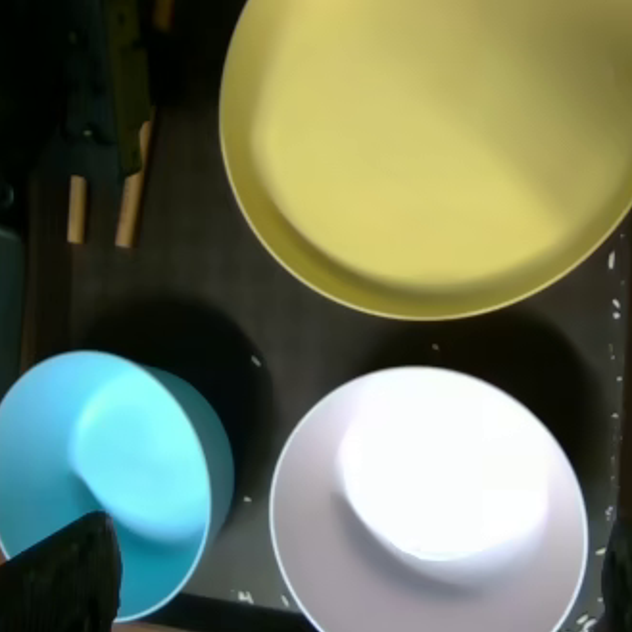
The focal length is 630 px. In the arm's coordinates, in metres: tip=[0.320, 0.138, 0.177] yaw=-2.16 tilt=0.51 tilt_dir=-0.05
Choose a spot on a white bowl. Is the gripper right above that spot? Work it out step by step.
White bowl: pixel (429, 517)
Spot straight below the gripper: (470, 424)
Gap right in the picture ~ -0.018 m
Gap up in the picture ~ -0.042 m
Picture right, in the arm's axes = (cos(yaw), sin(yaw)) = (cos(-2.16), sin(-2.16)) = (-0.556, -0.831)
Picture up, in the arm's axes = (-sin(yaw), cos(yaw)) = (0.831, -0.556)
Move = gap right * picture right + gap up * picture up = -0.018 * (-0.556, -0.831) + (-0.042) * (0.831, -0.556) = (-0.025, 0.038) m
Goal = tip + move = (0.320, 0.138) + (-0.025, 0.038) = (0.295, 0.176) m
Distance to move = sqrt((-0.025)**2 + 0.038**2) = 0.045 m
Lined up (within 0.02 m)? 0.045 >= 0.02, so no
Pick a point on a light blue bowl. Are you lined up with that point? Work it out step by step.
Light blue bowl: pixel (110, 477)
Spot straight below the gripper: (470, 424)
Gap right in the picture ~ -0.184 m
Gap up in the picture ~ -0.035 m
Picture right, in the arm's axes = (cos(yaw), sin(yaw)) = (cos(-2.16), sin(-2.16)) = (-0.556, -0.831)
Picture up, in the arm's axes = (-sin(yaw), cos(yaw)) = (0.831, -0.556)
Move = gap right * picture right + gap up * picture up = -0.184 * (-0.556, -0.831) + (-0.035) * (0.831, -0.556) = (0.073, 0.172) m
Goal = tip + move = (0.320, 0.138) + (0.073, 0.172) = (0.393, 0.310) m
Distance to move = sqrt(0.073**2 + 0.172**2) = 0.187 m
Lined up (within 0.02 m)? 0.187 >= 0.02, so no
